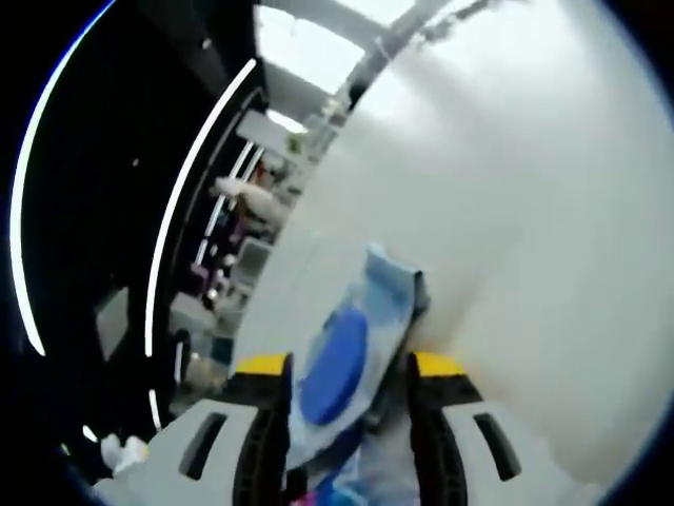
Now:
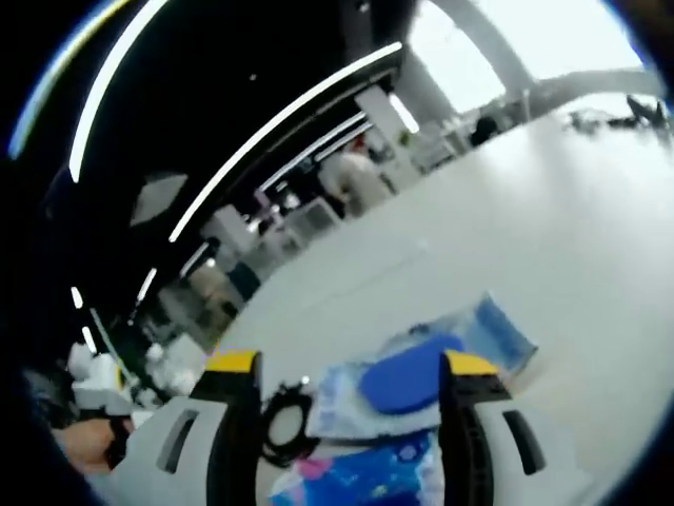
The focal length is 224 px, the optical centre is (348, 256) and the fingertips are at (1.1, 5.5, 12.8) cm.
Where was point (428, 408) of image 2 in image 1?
[347, 407]
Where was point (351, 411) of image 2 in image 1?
[302, 433]
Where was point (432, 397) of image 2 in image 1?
[346, 393]
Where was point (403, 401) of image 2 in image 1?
[327, 404]
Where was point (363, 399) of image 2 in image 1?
[303, 416]
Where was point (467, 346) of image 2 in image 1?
[369, 320]
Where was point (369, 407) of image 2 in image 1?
[311, 423]
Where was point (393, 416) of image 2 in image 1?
[325, 426]
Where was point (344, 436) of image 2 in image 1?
[302, 462]
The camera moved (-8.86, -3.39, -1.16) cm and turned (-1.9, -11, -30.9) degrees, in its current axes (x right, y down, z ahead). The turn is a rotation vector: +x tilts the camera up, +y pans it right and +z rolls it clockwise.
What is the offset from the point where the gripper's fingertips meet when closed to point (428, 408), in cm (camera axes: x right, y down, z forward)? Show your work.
Match in image 1: (347, 407)
Lens distortion: too large to triangulate
Depth ≈ 14.5 cm
Right of the camera ≈ 6.5 cm
Down from the camera ≈ 12.5 cm
Offset = (right, down, depth) - fingertips = (6.5, 12.5, 14.5) - (1.1, 5.5, 12.8) = (5.4, 7.0, 1.7) cm
Would the fingertips close on that exact spot? no
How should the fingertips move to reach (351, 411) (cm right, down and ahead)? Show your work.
Match in image 1: (302, 433)
Lens distortion: too large to triangulate
Depth ≈ 18.7 cm
Right of the camera ≈ 0.3 cm
Down from the camera ≈ 15.6 cm
Offset = (right, down, depth) - fingertips = (0.3, 15.6, 18.7) - (1.1, 5.5, 12.8) = (-0.8, 10.1, 5.9) cm
Would the fingertips close on that exact spot? no
